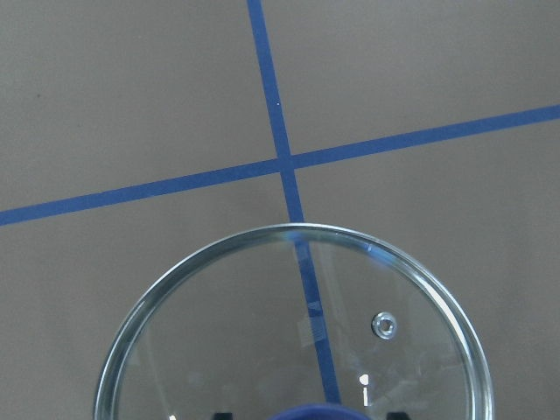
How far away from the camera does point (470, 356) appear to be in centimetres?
20.1

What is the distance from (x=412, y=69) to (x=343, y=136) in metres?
0.070

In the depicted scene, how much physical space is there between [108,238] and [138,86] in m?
0.111

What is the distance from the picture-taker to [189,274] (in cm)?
20.7

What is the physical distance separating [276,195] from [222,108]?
73 millimetres

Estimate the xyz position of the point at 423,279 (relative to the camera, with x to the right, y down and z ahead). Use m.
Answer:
(0.072, 0.034, 0.203)

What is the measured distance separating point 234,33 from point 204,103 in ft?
0.184

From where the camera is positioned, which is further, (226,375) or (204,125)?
(204,125)

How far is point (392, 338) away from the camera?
25.6cm

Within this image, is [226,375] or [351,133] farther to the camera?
[351,133]

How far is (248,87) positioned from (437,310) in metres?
0.193

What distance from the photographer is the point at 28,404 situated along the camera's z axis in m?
0.277

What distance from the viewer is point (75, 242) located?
28.5 centimetres

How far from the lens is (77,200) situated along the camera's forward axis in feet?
0.941

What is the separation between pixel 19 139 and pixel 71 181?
49 millimetres

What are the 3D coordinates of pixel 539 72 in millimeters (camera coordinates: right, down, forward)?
(188, -101, 292)

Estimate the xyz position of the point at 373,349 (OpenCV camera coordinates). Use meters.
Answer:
(0.060, 0.088, 0.260)

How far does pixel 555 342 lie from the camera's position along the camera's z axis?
28.0 cm

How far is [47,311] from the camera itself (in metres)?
0.281

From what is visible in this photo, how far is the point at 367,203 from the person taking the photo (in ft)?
0.940
